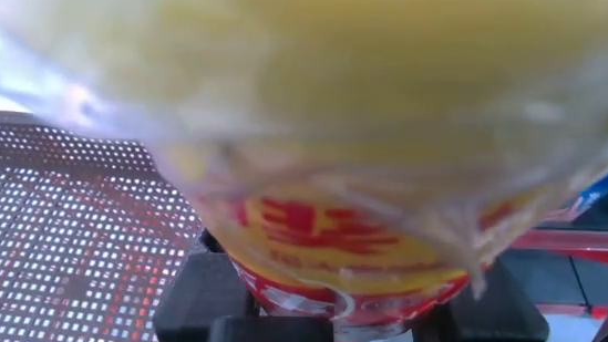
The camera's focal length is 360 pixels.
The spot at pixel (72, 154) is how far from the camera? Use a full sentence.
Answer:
The z-distance from the camera to the spot at pixel (72, 154) is 0.412 m.
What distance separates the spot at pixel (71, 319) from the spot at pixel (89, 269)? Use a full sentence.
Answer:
The vector from the spot at pixel (71, 319) to the spot at pixel (89, 269) has a length of 0.050 m.
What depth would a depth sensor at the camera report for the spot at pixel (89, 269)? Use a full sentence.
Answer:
The spot at pixel (89, 269) lies at roughly 0.382 m from the camera.
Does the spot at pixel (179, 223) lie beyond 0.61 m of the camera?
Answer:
no
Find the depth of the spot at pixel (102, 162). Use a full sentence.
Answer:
The distance between the lens and the spot at pixel (102, 162) is 0.416 m.
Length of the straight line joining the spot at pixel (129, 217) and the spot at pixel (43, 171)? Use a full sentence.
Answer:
Between the spot at pixel (129, 217) and the spot at pixel (43, 171), the distance is 0.126 m.
